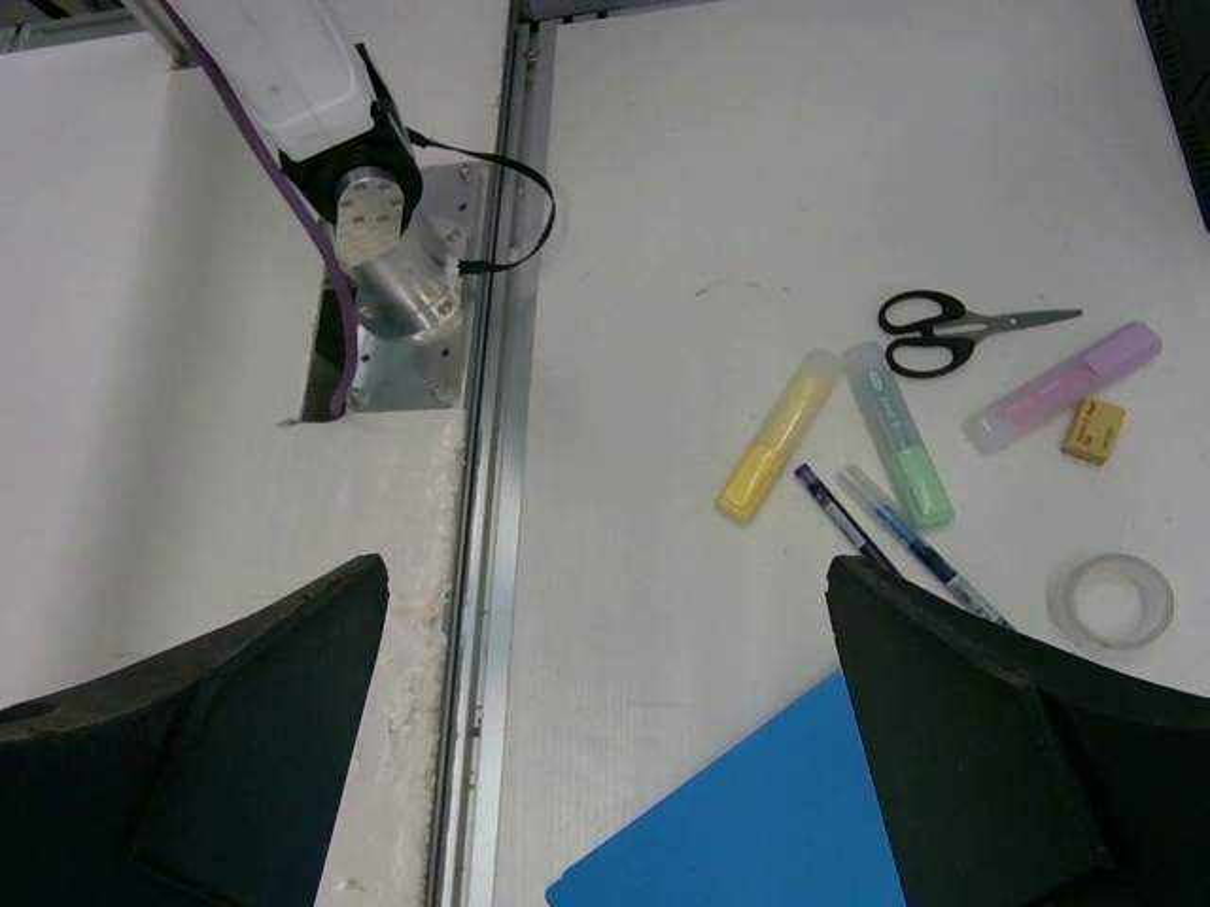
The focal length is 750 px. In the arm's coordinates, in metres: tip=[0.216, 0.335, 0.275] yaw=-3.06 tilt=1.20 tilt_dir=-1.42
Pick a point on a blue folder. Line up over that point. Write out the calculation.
Blue folder: at (776, 826)
Going straight down, the gripper lands at: (704, 673)
Error right in the image ≈ 0.034 m
Error up in the image ≈ -0.077 m
Image right, in the arm's axes = (cos(yaw), sin(yaw)) = (cos(-3.06), sin(-3.06)) = (-0.997, -0.082)
Image up, in the arm's axes = (-sin(yaw), cos(yaw)) = (0.082, -0.997)
Move = error right * image right + error up * image up = 0.034 * (-0.997, -0.082) + (-0.077) * (0.082, -0.997) = (-0.040, 0.074) m
New position = tip + move = (0.216, 0.335) + (-0.040, 0.074) = (0.176, 0.409) m
Distance to move = sqrt((-0.040)^2 + 0.074^2) = 0.084 m
Lined up already (within 0.02 m)? 0.084 >= 0.02, so no
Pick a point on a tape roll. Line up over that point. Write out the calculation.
Tape roll: at (1123, 567)
Going straight down, the gripper lands at: (704, 673)
Error right in the image ≈ 0.220 m
Error up in the image ≈ 0.046 m
Image right, in the arm's axes = (cos(yaw), sin(yaw)) = (cos(-3.06), sin(-3.06)) = (-0.997, -0.082)
Image up, in the arm's axes = (-sin(yaw), cos(yaw)) = (0.082, -0.997)
Move = error right * image right + error up * image up = 0.220 * (-0.997, -0.082) + 0.046 * (0.082, -0.997) = (-0.216, -0.064) m
New position = tip + move = (0.216, 0.335) + (-0.216, -0.064) = (0.000, 0.271) m
Distance to move = sqrt((-0.216)^2 + (-0.064)^2) = 0.225 m
Lined up already (within 0.02 m)? 0.225 >= 0.02, so no
